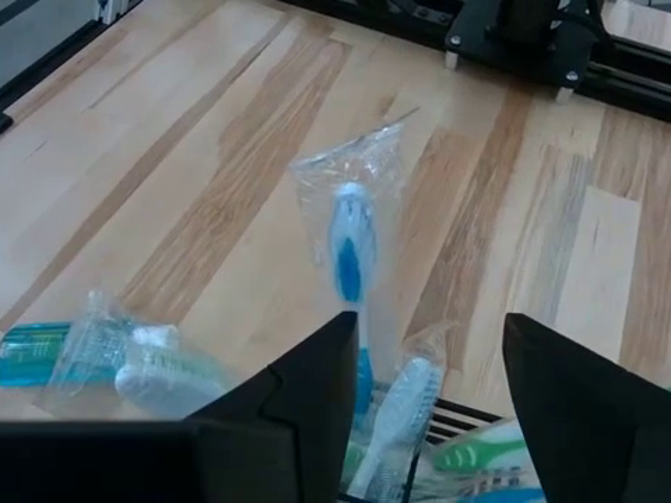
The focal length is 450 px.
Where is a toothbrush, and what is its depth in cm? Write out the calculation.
Location: (406, 410)
Edge pixels: (375, 420), (415, 440)
Span in the image = √((415 - 375)² + (440 - 420)²) = 45 px
Real span ≈ 1.5 cm
Depth = focal length × real span / span in the image = 450 × 1.5 / 45 = 15.0 cm
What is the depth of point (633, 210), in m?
0.35
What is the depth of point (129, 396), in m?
0.25
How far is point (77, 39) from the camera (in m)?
0.40
